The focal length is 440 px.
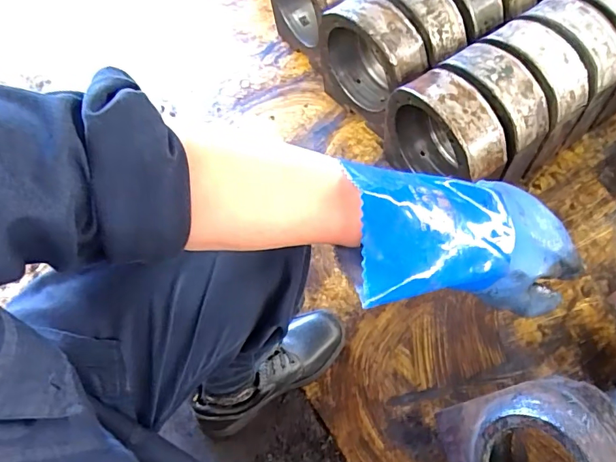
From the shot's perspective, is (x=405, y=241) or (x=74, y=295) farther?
(x=74, y=295)

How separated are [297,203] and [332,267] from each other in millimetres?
518

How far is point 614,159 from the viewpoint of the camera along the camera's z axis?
2.488ft

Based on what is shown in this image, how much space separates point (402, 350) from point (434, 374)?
0.213 ft

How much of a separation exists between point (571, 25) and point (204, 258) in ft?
2.349

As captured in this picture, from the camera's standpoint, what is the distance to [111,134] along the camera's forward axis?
0.276m

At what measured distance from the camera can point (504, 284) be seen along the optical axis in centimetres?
31.3

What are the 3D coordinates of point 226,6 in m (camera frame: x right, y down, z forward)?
(-0.181, -0.518, 1.096)

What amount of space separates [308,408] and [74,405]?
0.487 m

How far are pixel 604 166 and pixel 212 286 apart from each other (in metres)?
0.806

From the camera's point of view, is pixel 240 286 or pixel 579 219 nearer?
pixel 240 286

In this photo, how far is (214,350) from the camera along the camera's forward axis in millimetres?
403

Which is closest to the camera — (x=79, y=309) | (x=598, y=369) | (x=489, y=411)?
(x=79, y=309)

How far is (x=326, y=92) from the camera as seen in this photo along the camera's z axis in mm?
981

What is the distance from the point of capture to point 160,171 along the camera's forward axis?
28.6cm

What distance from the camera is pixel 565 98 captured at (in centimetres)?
68.5

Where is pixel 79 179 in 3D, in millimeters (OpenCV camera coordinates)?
(-126, -28, 269)

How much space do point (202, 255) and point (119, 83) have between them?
126 millimetres

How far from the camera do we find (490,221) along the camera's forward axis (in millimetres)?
307

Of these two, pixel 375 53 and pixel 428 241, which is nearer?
pixel 428 241

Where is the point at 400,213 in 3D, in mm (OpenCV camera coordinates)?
(61, -11, 284)

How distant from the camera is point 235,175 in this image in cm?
30.7

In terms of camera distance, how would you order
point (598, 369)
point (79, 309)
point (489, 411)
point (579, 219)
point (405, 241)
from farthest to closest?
point (579, 219) > point (598, 369) > point (489, 411) > point (79, 309) > point (405, 241)
